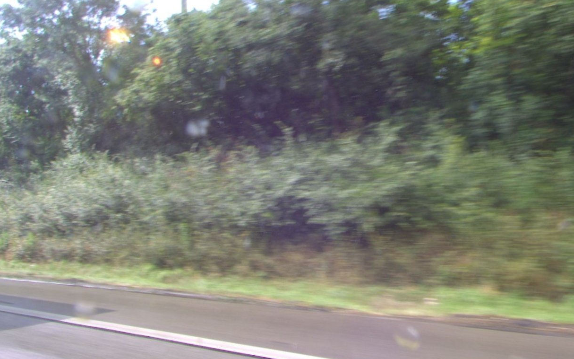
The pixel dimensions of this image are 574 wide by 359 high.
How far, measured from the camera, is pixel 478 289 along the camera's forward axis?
9.75m

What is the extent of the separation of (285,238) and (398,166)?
4.04 metres

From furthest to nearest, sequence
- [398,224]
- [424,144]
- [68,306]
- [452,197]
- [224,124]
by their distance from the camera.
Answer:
1. [224,124]
2. [424,144]
3. [398,224]
4. [452,197]
5. [68,306]

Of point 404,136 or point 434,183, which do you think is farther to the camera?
point 404,136

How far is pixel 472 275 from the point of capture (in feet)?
32.6

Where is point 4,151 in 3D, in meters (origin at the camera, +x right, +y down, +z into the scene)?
(-19.41, -1.76, 33.28)

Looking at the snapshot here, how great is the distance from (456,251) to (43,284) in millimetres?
11094

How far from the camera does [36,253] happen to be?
66.9ft

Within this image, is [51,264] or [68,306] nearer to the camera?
[68,306]

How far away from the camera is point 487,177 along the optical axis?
1105 centimetres

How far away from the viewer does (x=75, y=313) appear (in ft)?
27.8

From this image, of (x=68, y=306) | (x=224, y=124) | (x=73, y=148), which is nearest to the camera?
(x=68, y=306)

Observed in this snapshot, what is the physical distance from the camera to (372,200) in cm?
1161

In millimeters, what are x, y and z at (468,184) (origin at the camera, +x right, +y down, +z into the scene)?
(4379, 105, 11018)

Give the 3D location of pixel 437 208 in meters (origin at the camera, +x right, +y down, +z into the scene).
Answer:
(3.91, 0.73, 11.86)

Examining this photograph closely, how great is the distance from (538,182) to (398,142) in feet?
17.5

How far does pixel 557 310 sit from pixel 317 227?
675 centimetres

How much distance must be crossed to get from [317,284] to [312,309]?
2.57 metres

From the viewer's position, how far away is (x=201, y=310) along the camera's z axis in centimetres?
867

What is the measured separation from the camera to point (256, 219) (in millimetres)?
14034

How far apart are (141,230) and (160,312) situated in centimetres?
781

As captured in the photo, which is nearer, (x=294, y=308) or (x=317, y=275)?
(x=294, y=308)

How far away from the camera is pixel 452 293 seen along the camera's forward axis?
9.89m
